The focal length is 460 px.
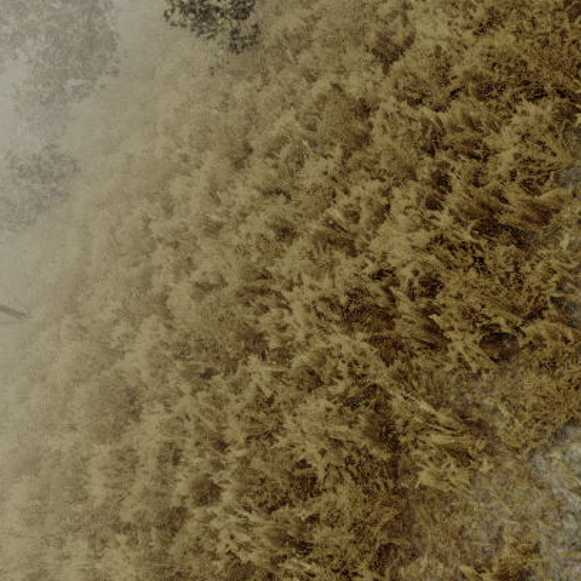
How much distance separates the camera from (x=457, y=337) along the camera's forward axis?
2.93m

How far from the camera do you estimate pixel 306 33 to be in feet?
21.5

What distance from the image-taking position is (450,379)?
11.3ft

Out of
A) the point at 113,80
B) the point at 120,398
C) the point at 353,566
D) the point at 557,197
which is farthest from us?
the point at 113,80

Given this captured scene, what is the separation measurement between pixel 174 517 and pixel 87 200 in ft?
27.8

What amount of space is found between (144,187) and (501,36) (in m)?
6.62

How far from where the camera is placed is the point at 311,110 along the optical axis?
18.3ft

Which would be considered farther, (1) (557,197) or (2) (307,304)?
(2) (307,304)

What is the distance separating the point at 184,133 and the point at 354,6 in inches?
142

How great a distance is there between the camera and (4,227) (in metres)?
14.9

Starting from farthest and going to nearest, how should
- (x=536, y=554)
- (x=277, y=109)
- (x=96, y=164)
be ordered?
(x=96, y=164) > (x=277, y=109) > (x=536, y=554)

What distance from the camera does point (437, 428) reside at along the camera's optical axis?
3.37 meters

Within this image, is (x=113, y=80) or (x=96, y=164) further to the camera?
(x=113, y=80)

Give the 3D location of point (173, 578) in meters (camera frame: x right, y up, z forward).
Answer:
(-1.14, -2.71, 4.63)

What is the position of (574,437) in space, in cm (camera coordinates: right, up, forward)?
(152, -77, 271)

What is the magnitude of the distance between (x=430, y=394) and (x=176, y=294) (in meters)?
3.72

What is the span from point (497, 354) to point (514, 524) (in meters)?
0.97

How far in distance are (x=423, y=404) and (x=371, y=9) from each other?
494cm

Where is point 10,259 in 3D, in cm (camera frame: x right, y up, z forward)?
(-924, 107, 1437)

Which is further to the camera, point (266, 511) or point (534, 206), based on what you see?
point (266, 511)

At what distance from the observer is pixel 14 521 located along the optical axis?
6.54 meters

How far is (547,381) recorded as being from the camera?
8.15 ft

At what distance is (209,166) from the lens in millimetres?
6879
